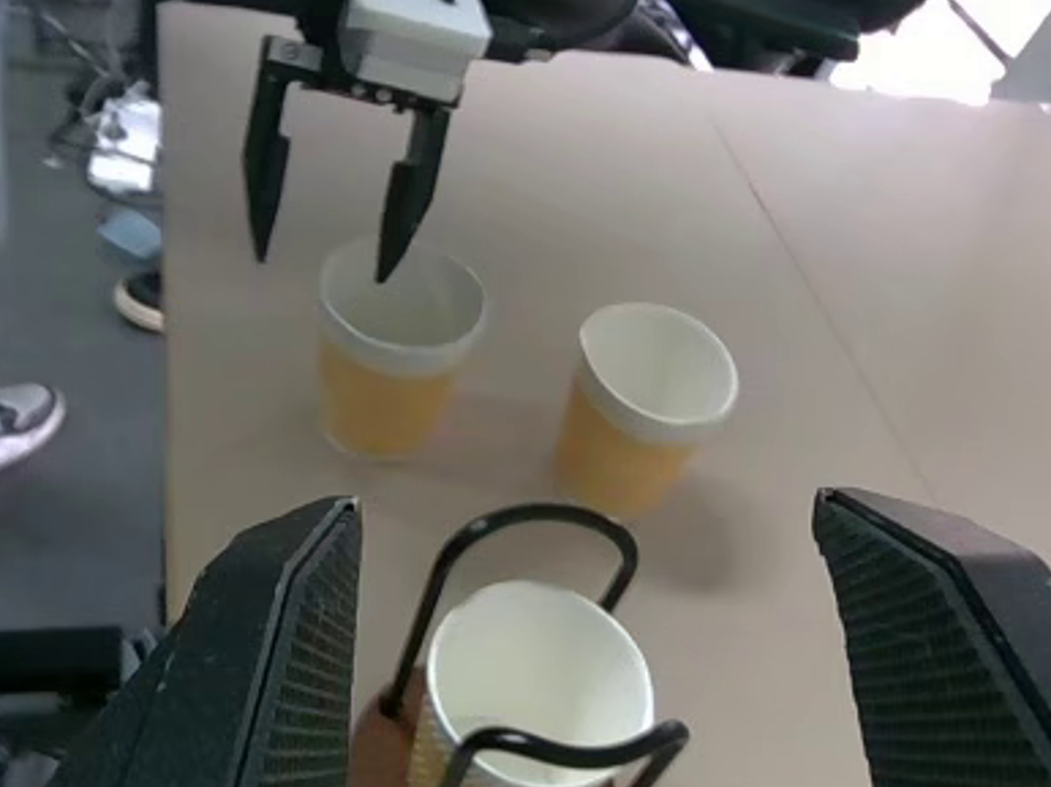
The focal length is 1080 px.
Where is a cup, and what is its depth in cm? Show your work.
Position in the image: (398, 379)
Opposite edges: (402, 262), (402, 453)
Span in the image = 453 − 262 = 191 px
Real span ≈ 8.8 cm
Distance = focal length × real span / span in the image = 1080 × 8.8 / 191 = 49.8 cm
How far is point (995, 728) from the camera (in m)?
0.071
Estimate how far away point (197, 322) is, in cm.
53.3
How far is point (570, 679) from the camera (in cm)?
36.1
